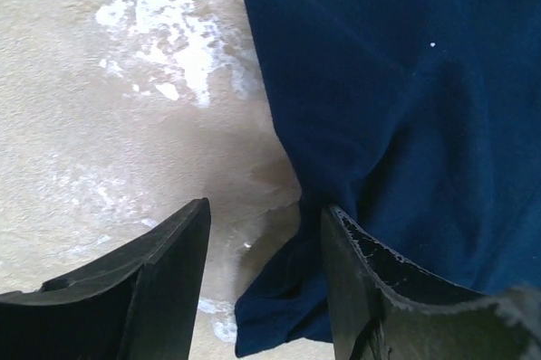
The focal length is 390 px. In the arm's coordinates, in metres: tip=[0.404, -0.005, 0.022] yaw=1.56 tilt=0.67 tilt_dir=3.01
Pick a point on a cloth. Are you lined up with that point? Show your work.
Cloth: at (461, 57)
Going straight down, the gripper lands at: (263, 202)
Gap right in the image ≈ 0.074 m
Gap up in the image ≈ 0.058 m
Image right, in the arm's axes = (cos(yaw), sin(yaw)) = (cos(1.56), sin(1.56)) = (0.011, 1.000)
Image up, in the arm's axes = (-sin(yaw), cos(yaw)) = (-1.000, 0.011)
Move = gap right · image right + gap up · image up = 0.074 · (0.011, 1.000) + 0.058 · (-1.000, 0.011) = (-0.057, 0.075) m
New position = tip + move = (0.404, -0.005) + (-0.057, 0.075) = (0.347, 0.070) m
Length of the move = √((-0.057)² + 0.075²) = 0.094 m
Lined up (within 0.02 m)? 0.094 ≥ 0.02, so no
